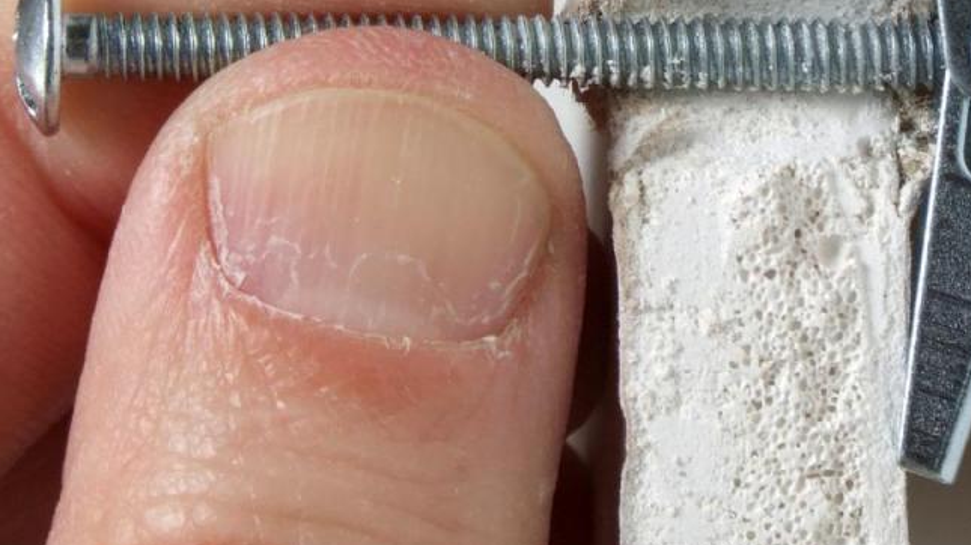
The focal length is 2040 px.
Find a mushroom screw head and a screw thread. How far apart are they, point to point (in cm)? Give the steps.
Mushroom screw head: at (41, 45), depth ≈ 9.2 cm
Screw thread: at (560, 50), depth ≈ 9.3 cm
Gap across the image ≈ 2.3 cm
Depth gap = 9.3 - 9.2 = 0.1 cm
Distance = sqrt(gap across the image^2 + depth gap^2) = sqrt(2.3^2 + 0.1^2) = 2.3 cm
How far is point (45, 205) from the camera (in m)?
0.116
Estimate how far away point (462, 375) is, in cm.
9.1
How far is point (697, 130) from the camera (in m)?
0.094
